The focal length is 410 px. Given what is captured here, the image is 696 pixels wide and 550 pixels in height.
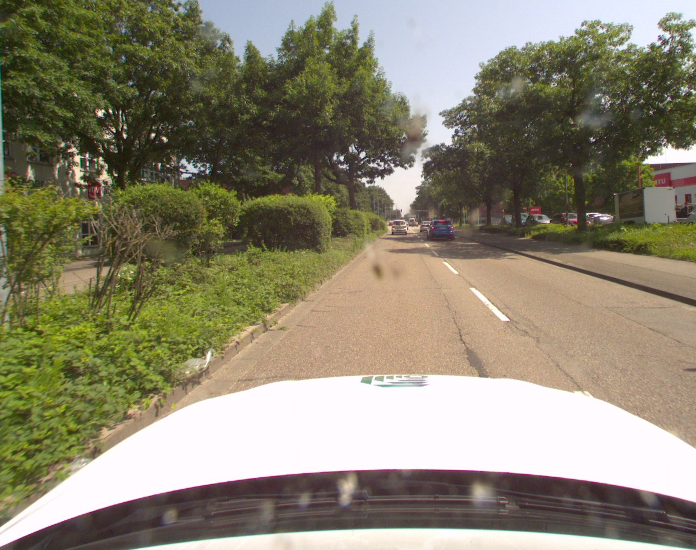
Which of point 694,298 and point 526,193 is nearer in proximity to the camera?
point 694,298

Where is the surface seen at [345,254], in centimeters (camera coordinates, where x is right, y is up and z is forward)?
(-2, 79, 1582)

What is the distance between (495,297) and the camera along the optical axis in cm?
812

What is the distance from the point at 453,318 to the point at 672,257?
31.8ft

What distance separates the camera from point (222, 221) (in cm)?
1141

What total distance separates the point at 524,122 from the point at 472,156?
17.7m

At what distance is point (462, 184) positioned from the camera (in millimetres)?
45018

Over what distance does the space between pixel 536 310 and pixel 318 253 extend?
7.63 m

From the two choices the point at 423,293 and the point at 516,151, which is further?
the point at 516,151

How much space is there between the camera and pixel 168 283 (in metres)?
7.63

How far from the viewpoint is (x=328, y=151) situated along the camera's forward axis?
18.4 meters

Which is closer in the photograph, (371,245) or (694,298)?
(694,298)

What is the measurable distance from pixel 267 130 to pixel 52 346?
1718 centimetres

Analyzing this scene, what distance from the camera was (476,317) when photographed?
21.2 ft

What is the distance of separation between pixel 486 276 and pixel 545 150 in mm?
15079

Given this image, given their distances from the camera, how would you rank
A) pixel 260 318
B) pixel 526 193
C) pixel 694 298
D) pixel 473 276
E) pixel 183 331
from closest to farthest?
pixel 183 331, pixel 260 318, pixel 694 298, pixel 473 276, pixel 526 193

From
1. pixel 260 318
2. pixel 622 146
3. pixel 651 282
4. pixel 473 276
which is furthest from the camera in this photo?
pixel 622 146

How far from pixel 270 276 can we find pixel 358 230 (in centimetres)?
1914

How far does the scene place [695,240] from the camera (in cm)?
1235

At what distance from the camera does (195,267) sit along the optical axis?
7904 millimetres

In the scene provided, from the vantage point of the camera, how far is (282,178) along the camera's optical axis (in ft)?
139

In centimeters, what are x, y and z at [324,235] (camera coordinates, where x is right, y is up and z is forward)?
(-72, 126, 1333)

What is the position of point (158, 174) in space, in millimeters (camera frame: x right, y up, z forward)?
(-19406, 10360, 43959)
